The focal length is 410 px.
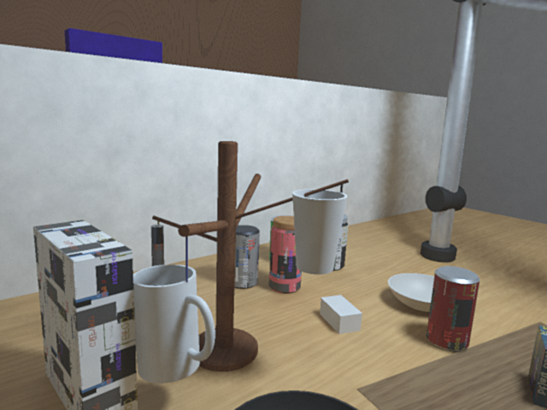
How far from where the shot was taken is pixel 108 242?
18.09 inches

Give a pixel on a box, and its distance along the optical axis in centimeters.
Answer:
[87, 316], 41.9 centimeters

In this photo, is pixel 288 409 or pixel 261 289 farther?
pixel 261 289

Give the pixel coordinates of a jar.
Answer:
(284,256)

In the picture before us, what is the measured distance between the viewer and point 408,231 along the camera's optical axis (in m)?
1.333

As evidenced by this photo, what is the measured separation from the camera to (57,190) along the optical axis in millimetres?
780

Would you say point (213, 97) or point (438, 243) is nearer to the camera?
point (213, 97)

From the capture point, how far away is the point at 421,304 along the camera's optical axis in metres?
0.747

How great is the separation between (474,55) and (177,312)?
0.915 metres

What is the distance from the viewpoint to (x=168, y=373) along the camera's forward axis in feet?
1.502

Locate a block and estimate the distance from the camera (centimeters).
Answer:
(340, 314), 68.5 centimeters

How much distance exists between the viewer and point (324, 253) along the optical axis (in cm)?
50.7

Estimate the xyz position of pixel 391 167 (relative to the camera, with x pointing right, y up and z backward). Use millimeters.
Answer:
(430, 135, -1480)

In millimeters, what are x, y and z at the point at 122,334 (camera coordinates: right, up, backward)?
(-166, -143, -450)

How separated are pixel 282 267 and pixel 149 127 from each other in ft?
1.343

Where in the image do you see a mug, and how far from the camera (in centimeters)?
[169, 324], 44.8 centimeters

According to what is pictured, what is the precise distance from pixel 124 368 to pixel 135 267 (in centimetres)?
47.7

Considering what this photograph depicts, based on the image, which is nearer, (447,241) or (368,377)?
(368,377)

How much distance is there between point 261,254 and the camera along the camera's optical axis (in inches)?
41.53

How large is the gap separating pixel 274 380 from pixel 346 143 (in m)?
0.884

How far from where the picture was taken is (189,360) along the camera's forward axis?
47.0cm
